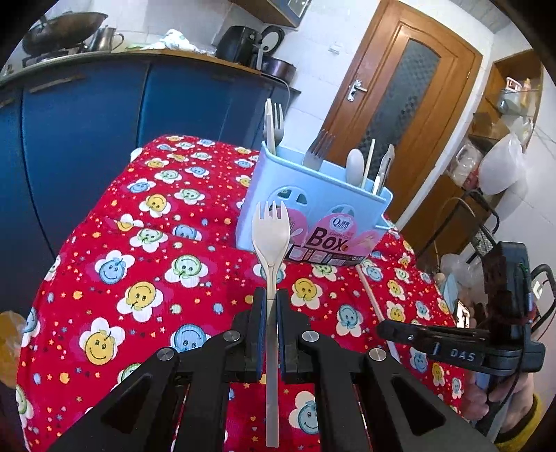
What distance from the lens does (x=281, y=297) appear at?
110mm

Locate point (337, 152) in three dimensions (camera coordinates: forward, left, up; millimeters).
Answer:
(1448, -472, 634)

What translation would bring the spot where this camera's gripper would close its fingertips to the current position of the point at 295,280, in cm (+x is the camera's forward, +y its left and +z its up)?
(9.7, -2.4, -1.0)

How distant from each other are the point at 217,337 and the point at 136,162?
33.4 centimetres

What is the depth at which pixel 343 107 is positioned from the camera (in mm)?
1255

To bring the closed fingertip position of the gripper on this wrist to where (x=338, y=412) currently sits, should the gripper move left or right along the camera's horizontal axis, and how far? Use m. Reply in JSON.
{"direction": "right", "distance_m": 0.018}

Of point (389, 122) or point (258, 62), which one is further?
point (389, 122)

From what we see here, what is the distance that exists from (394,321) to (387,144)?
59.05 inches

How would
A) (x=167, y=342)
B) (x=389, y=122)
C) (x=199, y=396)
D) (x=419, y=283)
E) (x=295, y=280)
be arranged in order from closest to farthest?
1. (x=199, y=396)
2. (x=167, y=342)
3. (x=295, y=280)
4. (x=419, y=283)
5. (x=389, y=122)

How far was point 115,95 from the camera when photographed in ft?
1.17

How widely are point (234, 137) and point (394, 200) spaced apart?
1.23 meters

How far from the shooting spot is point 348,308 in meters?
0.22

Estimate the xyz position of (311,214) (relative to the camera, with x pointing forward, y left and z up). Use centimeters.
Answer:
(21.7, -4.0, 2.4)

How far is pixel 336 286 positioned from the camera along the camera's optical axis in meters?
0.24

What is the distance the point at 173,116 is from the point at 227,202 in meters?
0.57

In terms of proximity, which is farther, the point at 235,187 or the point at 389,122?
the point at 389,122

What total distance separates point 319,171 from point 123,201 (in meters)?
0.25

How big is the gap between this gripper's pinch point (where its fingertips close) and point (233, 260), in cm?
9.9

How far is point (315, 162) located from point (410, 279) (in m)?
0.26

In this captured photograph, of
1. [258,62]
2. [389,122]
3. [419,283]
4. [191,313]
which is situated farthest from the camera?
[389,122]

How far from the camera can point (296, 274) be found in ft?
0.77

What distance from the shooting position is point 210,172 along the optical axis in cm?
33.8

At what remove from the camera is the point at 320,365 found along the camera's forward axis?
0.06 metres

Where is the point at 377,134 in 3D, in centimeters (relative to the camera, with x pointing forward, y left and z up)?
(126.4, -73.9, 73.6)

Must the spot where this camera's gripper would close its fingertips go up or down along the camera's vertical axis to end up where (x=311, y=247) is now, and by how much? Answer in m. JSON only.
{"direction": "up", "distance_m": 0.025}

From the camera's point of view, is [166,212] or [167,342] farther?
[166,212]

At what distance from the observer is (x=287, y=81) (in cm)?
121.0
